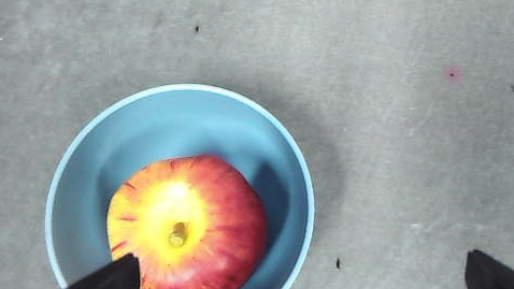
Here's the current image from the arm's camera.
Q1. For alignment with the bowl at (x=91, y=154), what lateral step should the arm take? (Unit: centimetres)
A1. left: 10.4

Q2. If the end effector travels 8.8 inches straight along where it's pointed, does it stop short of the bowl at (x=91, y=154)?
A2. No

